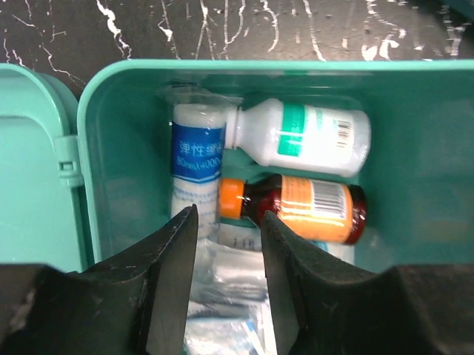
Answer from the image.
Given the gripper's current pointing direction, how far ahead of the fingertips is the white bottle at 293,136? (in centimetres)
About 5.3 centimetres

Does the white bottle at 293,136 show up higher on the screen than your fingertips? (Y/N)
Y

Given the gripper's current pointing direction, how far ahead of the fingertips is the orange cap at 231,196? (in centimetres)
About 3.8 centimetres

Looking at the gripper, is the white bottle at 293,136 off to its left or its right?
Right

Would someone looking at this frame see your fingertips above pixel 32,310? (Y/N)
Y

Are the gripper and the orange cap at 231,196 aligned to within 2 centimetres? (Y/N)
N

